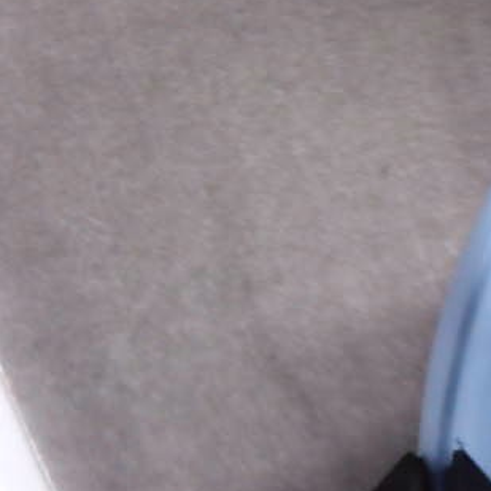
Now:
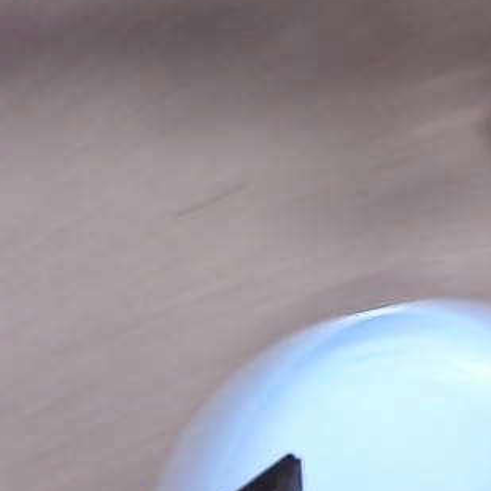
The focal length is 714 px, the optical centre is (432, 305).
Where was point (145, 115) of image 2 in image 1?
out of view
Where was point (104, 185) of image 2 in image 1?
out of view
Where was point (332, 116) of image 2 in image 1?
out of view
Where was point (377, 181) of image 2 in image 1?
out of view
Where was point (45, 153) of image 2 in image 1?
out of view
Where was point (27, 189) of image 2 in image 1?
out of view
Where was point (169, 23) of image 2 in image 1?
out of view
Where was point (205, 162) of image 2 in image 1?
out of view
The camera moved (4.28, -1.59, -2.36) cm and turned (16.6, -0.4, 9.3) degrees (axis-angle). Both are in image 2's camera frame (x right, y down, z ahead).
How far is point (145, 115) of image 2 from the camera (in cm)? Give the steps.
Same point in image 1: out of view, so can't triangulate
Estimated depth ≈ 32.1 cm
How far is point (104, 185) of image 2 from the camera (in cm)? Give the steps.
Same point in image 1: out of view, so can't triangulate
Estimated depth ≈ 30.4 cm
